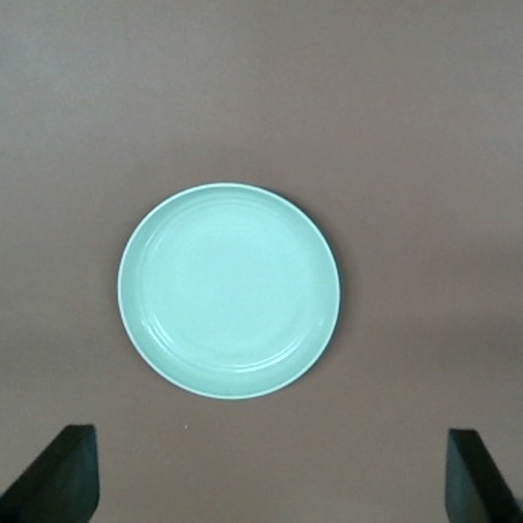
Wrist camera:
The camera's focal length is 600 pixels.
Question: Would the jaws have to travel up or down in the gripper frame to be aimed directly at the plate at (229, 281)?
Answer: down

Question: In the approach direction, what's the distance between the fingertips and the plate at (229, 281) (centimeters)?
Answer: 38.3 cm

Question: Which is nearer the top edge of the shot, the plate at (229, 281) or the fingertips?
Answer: the plate at (229, 281)

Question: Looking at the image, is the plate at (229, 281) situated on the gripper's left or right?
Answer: left

